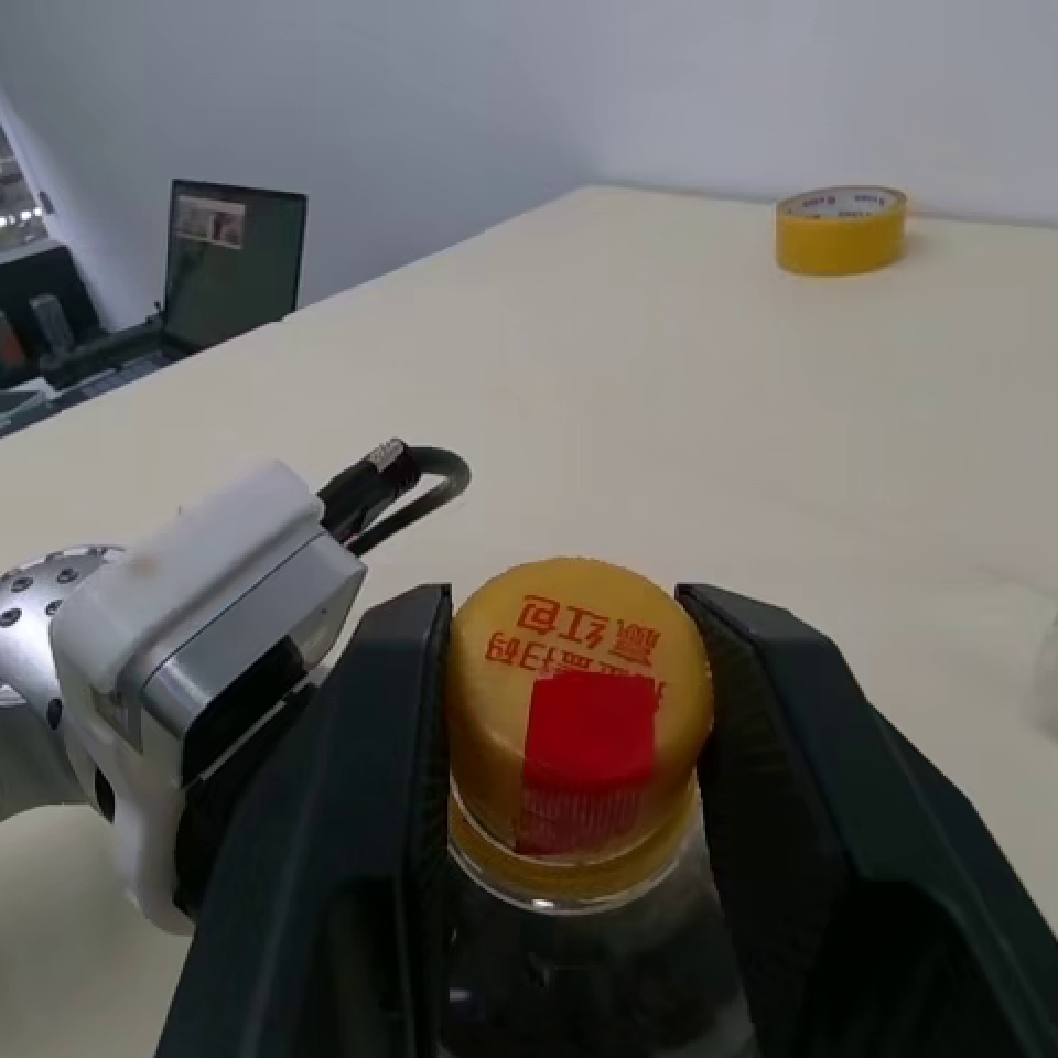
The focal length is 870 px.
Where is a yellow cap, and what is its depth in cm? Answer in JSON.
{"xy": [580, 710], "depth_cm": 8.1}
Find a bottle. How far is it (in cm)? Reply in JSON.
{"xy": [545, 671], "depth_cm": 8.3}
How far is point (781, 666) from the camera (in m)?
0.075
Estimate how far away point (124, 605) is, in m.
0.143
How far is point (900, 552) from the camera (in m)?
0.367
